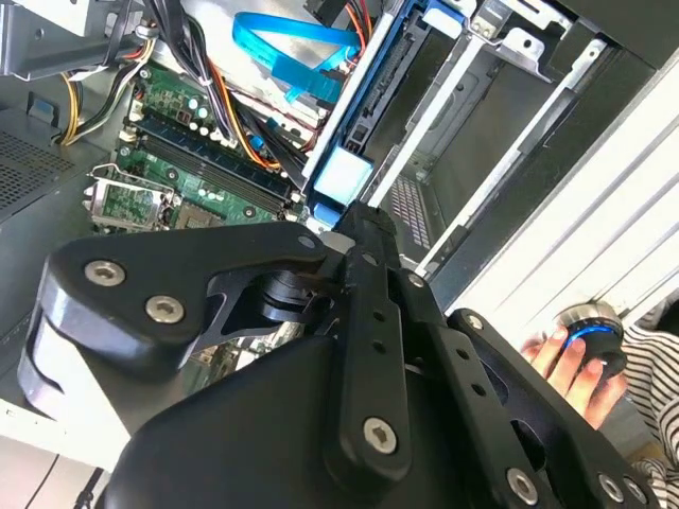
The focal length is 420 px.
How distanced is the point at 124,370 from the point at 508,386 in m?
0.09

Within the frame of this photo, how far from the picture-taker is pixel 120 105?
0.35 m

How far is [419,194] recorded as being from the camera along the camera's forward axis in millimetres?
342

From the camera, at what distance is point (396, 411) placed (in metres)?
0.07

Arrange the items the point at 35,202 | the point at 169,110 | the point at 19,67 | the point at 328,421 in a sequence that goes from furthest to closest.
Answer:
the point at 169,110, the point at 35,202, the point at 19,67, the point at 328,421

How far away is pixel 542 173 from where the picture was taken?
18.9 cm

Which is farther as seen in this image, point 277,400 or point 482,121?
point 482,121

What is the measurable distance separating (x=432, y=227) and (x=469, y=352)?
0.20 meters

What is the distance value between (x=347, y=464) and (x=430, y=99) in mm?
175

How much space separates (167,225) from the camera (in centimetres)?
39.8

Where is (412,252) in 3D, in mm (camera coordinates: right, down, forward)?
(43, 1, 244)

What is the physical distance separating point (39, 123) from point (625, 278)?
1.859ft

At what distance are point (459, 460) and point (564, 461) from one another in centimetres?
3.0

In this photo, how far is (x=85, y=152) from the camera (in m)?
0.36

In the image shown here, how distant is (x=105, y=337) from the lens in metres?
0.07

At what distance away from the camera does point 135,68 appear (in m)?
0.32

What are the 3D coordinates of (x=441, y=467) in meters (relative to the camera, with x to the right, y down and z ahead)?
(0.019, 0.039, 0.075)

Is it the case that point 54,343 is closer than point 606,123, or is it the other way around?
point 54,343

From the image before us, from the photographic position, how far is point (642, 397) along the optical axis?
2.166 feet

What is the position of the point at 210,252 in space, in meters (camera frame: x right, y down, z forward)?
(-0.028, 0.000, 0.093)

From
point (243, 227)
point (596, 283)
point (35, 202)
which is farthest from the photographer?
point (596, 283)

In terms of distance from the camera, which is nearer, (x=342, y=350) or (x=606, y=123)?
(x=342, y=350)

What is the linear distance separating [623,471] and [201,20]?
0.36 m
